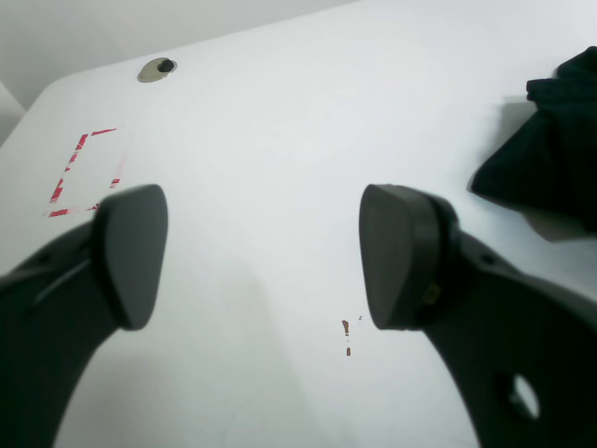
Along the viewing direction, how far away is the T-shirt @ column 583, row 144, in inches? 9.4
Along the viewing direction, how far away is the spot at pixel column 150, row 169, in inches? 14.8
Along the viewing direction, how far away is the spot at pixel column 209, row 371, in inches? 8.6
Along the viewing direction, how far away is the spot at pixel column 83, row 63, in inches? 25.4
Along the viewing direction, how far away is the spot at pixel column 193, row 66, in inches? 21.3
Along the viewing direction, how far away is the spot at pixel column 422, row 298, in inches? 3.3
